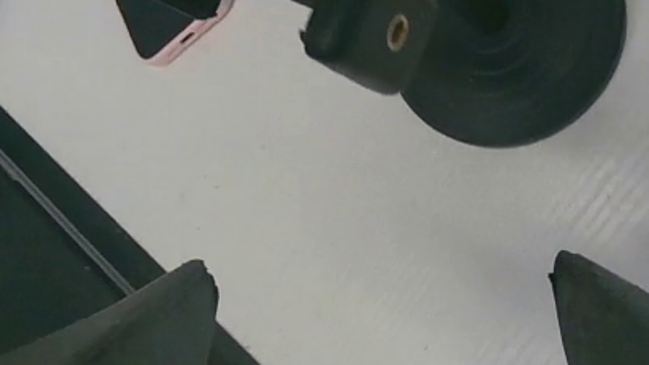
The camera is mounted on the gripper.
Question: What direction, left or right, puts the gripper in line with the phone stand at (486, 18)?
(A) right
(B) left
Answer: A

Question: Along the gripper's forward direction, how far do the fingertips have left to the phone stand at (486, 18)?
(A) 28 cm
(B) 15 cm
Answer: B

